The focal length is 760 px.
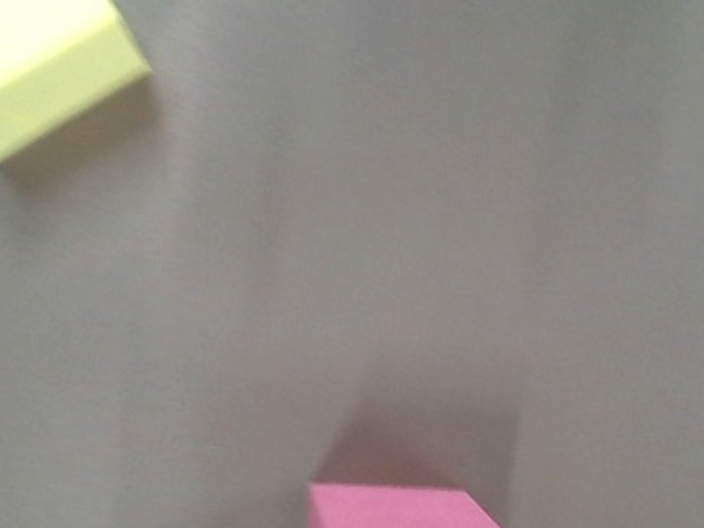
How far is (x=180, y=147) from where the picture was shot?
0.260m

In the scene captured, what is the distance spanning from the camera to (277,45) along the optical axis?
0.264 m

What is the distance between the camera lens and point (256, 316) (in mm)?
264

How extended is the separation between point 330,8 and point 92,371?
14.8 centimetres

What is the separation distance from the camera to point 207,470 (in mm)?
261

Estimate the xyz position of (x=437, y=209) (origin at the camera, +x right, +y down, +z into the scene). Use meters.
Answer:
(0.031, -0.019, 0.273)

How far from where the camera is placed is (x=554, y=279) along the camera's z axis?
0.920 feet

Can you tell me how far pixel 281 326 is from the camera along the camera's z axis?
265 mm

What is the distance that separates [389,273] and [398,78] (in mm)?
68

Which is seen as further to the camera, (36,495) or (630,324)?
(630,324)

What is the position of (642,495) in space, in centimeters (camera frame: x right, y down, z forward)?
(11.4, 9.1, 28.8)

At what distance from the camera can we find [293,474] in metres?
0.266

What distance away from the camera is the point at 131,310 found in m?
0.258

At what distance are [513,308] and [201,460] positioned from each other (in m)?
0.125

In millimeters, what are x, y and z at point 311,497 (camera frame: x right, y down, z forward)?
(-14, 83, 261)

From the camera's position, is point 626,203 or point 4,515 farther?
point 626,203

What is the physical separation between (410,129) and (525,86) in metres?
0.045

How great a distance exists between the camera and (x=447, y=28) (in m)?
0.272

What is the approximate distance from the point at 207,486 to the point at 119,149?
4.71 inches

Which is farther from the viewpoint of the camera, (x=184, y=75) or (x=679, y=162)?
(x=679, y=162)

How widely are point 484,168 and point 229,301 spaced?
10.3 cm
